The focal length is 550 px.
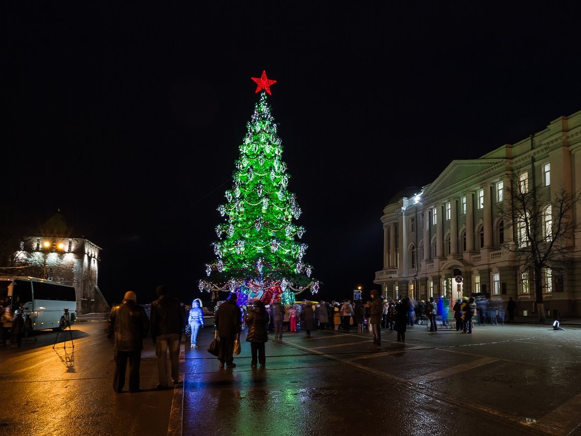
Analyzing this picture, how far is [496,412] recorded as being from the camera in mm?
7375

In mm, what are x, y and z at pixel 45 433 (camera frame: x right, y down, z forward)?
(-2914, 2561, 6605)

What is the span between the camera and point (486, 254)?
160 feet

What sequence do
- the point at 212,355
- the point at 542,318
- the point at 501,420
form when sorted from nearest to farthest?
the point at 501,420
the point at 212,355
the point at 542,318

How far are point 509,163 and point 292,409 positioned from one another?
44392mm

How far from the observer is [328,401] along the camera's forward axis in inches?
325

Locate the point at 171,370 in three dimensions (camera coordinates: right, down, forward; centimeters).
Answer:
(-213, 273, 992)

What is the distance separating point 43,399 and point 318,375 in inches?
195

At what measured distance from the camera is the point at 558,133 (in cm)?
4037

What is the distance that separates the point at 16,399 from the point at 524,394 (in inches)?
316

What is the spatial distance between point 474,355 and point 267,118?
24.1 m

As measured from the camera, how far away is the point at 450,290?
54.2 meters

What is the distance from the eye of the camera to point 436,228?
5943 centimetres

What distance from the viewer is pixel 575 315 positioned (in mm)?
37097

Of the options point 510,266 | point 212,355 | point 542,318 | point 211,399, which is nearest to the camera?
point 211,399

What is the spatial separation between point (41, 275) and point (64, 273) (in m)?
3.13

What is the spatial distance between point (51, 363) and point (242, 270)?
20.1 meters

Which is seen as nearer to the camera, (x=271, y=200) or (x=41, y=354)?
(x=41, y=354)

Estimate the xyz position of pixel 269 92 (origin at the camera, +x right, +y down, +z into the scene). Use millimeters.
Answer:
(-1322, -7912, 34864)

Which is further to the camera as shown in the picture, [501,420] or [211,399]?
[211,399]

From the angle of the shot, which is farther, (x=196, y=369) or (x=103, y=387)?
(x=196, y=369)

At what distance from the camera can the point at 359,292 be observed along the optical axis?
35.9 m

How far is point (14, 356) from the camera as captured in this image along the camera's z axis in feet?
53.8
